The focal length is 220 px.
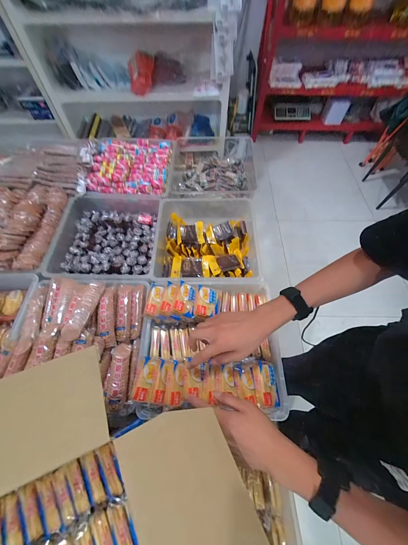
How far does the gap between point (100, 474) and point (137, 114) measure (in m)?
1.444

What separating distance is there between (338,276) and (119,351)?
0.444 m

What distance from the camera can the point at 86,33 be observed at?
0.874 metres

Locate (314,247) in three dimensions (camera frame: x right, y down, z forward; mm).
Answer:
(734, -170, 1497)

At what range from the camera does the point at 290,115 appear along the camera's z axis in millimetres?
1619

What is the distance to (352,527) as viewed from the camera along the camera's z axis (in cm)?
24.8

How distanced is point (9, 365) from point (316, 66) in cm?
202.5

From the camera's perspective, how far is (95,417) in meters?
0.292

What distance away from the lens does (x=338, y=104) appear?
1.508 metres

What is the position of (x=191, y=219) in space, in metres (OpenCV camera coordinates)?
(-0.045, -0.193, 0.820)

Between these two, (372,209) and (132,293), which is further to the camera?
(372,209)

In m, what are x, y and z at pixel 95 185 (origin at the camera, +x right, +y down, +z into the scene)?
(-0.337, -0.268, 0.693)

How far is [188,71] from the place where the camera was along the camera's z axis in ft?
3.418

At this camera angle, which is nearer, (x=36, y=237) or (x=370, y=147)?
(x=36, y=237)

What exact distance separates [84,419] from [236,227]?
23.91 inches

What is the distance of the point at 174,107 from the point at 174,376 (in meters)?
1.276

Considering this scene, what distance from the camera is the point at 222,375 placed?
0.436 metres

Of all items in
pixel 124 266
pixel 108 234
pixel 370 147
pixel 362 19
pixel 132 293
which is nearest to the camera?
pixel 132 293

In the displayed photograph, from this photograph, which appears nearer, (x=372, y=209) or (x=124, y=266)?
(x=124, y=266)

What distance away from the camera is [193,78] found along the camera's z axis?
3.536ft

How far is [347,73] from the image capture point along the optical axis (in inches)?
56.64

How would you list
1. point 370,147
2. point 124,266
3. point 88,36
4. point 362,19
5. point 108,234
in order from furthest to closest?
point 370,147 > point 362,19 > point 88,36 > point 108,234 > point 124,266

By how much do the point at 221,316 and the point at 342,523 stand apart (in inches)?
11.45
